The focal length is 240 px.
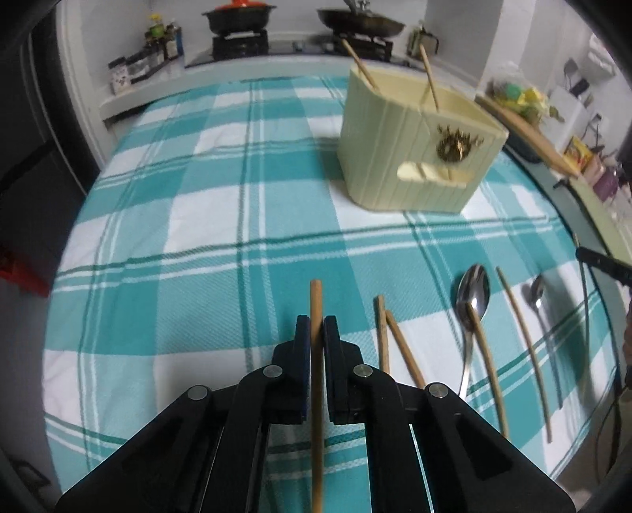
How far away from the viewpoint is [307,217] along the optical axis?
0.774ft

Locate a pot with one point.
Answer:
[239,17]

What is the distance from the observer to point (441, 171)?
0.665 feet

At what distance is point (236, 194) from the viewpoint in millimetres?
246

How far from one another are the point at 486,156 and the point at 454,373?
20.8cm

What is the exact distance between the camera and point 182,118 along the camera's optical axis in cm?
35.3

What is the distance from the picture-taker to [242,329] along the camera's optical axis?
0.17 metres

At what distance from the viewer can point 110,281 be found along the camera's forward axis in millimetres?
178

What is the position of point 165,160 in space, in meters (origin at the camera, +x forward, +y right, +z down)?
(0.280, -0.213, -0.145)

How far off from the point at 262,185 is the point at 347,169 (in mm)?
95

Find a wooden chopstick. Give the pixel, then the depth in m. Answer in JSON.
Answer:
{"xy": [316, 299], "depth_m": 0.135}

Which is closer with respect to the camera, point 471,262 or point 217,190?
point 471,262

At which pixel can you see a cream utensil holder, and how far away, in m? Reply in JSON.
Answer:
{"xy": [410, 150], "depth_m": 0.182}

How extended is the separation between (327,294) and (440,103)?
28.6 centimetres

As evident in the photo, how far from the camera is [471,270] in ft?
0.63

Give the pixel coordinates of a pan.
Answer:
(362, 21)

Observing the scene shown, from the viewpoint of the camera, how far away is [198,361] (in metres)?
0.15

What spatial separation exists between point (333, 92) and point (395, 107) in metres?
0.38

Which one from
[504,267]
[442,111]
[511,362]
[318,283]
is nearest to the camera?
[318,283]

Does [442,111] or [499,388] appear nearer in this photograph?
[499,388]

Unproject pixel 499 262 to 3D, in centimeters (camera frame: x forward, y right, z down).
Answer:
(22.8, 21.8, 0.1)
